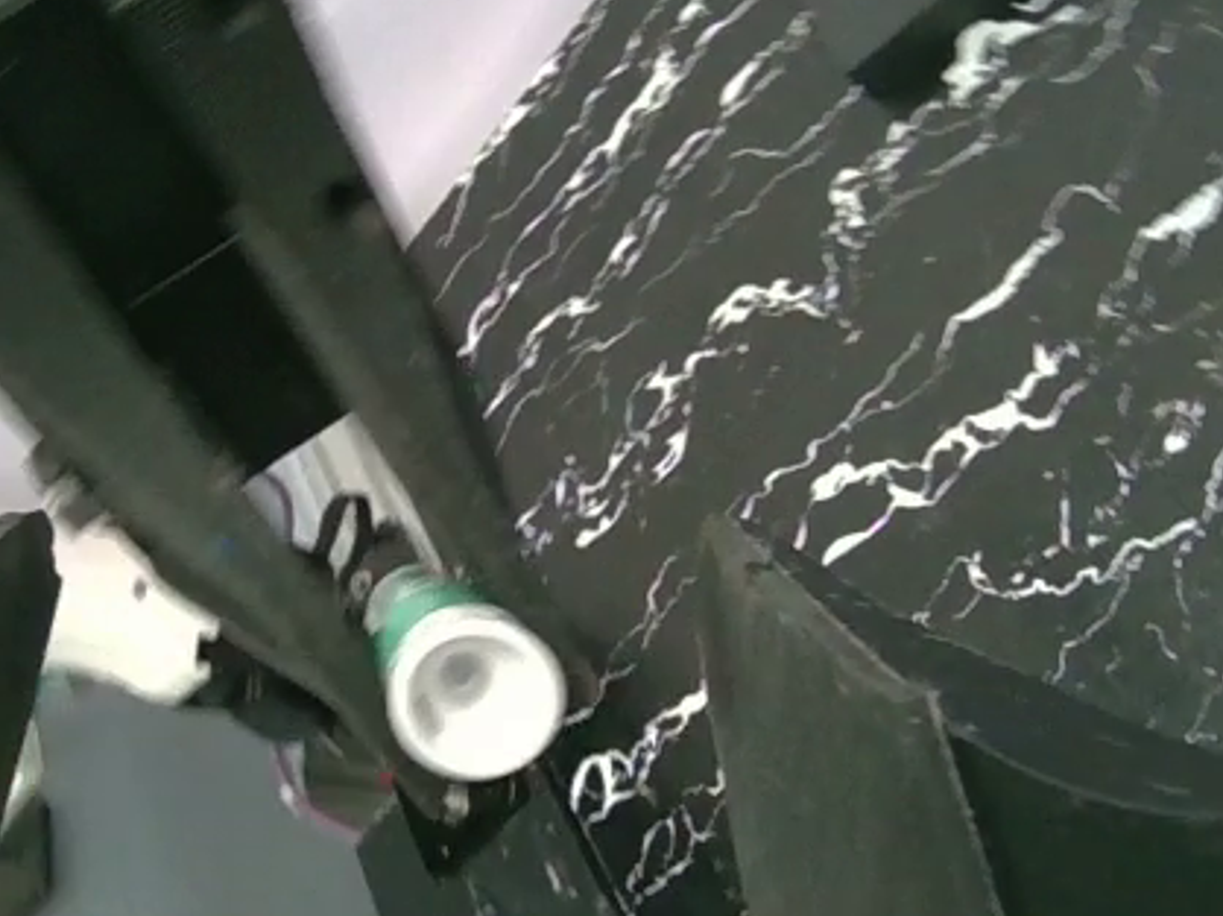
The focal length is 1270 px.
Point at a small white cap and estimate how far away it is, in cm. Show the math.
Pixel: (481, 695)
Endpoints: (393, 654), (555, 735)
Apparent span = √((555 - 393)² + (735 - 654)²) = 181 px
Physical span ≈ 2.3 cm
Depth = focal length × physical span / apparent span = 1270 × 2.3 / 181 = 16.1 cm
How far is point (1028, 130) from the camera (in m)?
0.507
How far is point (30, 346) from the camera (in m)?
0.173
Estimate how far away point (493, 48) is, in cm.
79.5
